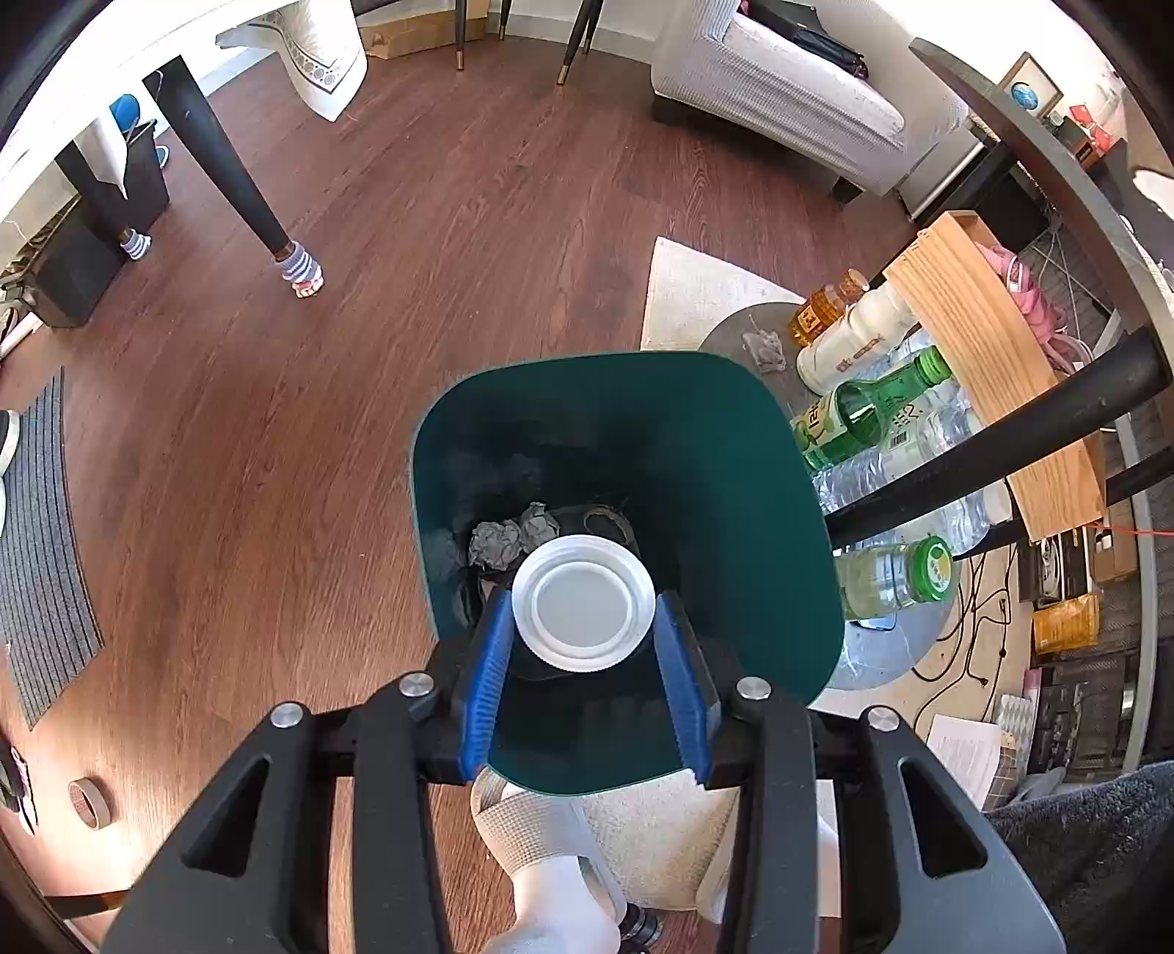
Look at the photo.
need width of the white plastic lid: 4.0 cm
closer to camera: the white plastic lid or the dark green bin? The white plastic lid
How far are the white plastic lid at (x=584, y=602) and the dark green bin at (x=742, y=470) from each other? 21.4 cm
